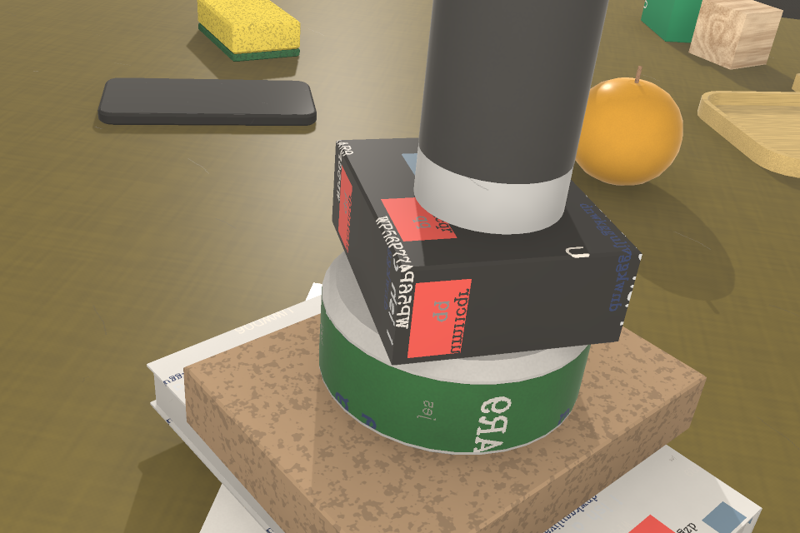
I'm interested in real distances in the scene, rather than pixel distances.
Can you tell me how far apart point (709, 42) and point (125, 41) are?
522 mm

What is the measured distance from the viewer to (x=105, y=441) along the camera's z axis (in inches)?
12.39

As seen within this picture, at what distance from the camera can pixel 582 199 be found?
0.819ft

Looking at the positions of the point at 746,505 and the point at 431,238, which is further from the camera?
the point at 746,505

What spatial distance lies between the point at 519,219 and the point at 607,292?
0.032 metres

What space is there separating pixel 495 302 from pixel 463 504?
0.057 m

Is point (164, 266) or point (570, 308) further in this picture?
point (164, 266)

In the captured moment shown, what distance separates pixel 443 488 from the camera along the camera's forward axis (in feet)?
0.777

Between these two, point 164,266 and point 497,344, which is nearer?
point 497,344

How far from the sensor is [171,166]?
513 millimetres

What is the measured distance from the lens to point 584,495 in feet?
0.871

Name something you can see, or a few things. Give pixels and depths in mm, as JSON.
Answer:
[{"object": "box", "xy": [471, 273], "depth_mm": 215}, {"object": "cube", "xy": [735, 32], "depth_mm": 763}]

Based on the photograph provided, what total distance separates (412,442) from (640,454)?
0.285 ft

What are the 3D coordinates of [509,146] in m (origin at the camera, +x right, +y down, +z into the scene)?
(0.028, -0.030, 0.214)

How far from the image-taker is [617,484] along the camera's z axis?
0.278 meters

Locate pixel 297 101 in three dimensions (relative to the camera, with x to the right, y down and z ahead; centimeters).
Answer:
(-7.2, -11.6, 59.8)

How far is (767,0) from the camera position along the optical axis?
4779 mm

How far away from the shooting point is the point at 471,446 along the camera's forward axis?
0.241m
